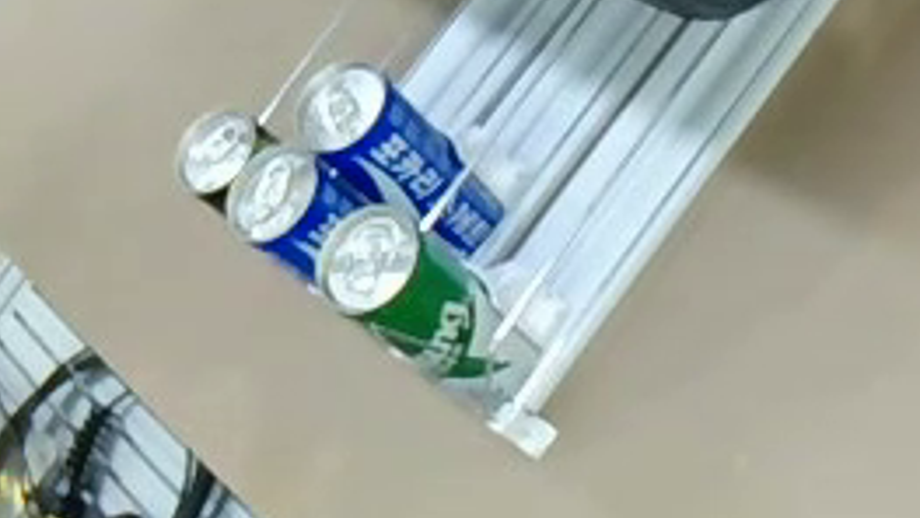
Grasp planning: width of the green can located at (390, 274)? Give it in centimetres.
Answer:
4.9 cm
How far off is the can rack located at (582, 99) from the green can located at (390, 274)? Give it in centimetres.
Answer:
21.5 cm
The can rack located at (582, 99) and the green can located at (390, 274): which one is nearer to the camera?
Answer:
the green can
